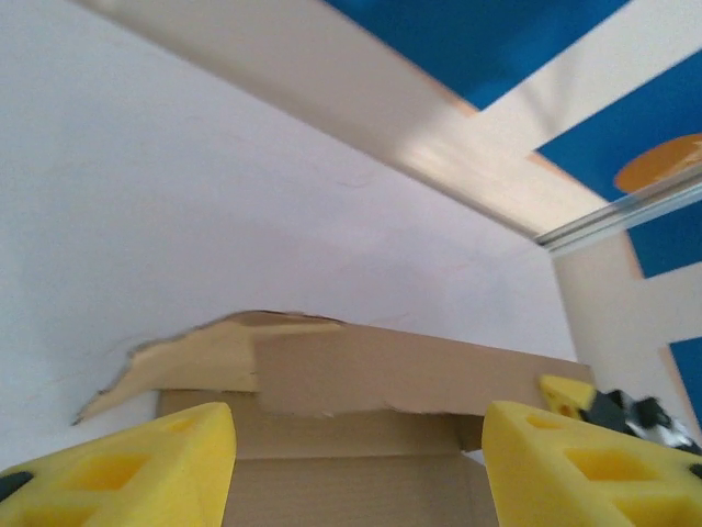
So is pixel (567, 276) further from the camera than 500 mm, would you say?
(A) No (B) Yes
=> B
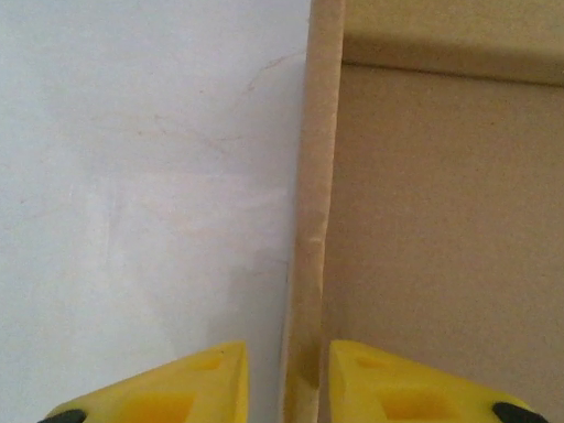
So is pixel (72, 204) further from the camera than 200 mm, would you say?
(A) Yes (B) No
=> B
